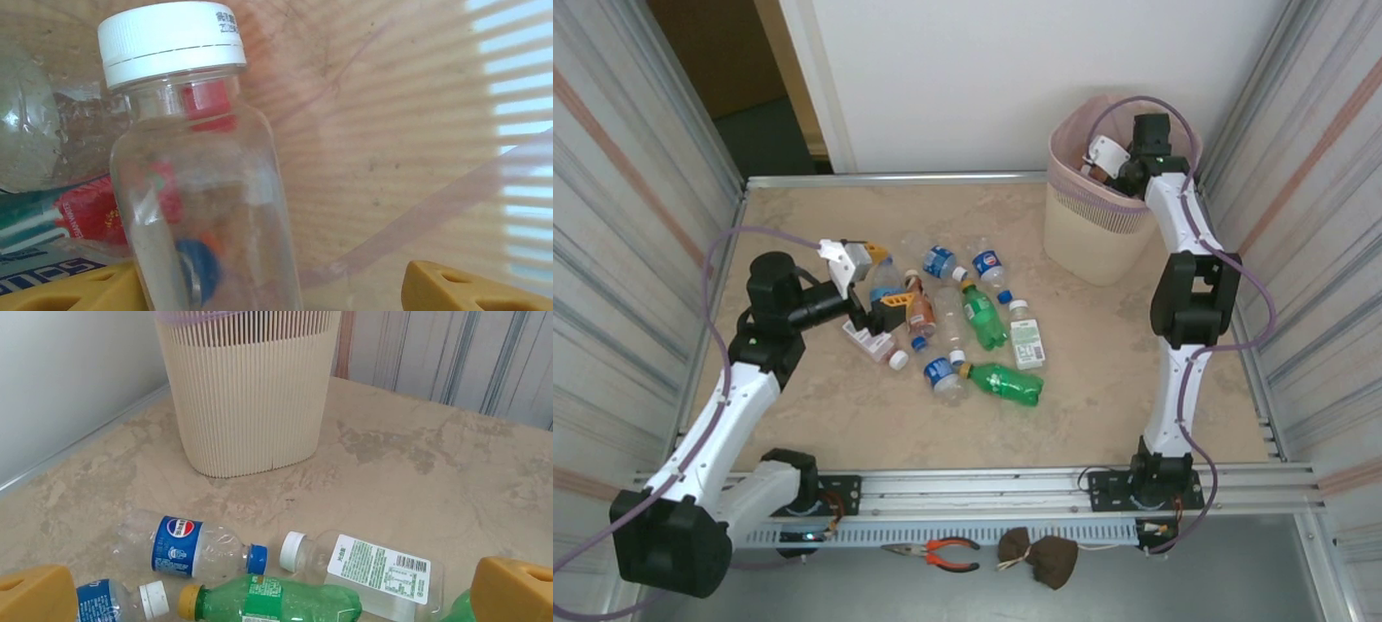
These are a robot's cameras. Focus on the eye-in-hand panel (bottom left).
- How long is a straight line from the fingertips to the bin located at x=250, y=384?
- 391 mm
